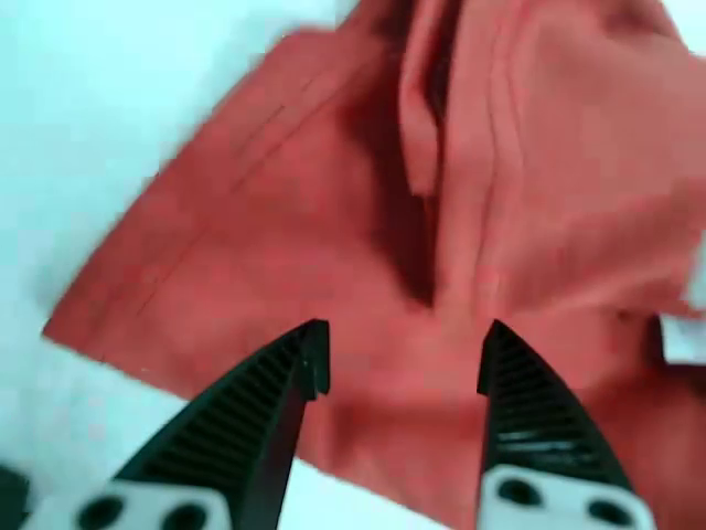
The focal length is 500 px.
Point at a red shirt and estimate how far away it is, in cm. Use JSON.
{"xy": [530, 166], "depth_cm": 14.5}
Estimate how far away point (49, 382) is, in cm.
17.0
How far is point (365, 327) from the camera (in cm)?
16.4
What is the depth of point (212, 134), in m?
0.14
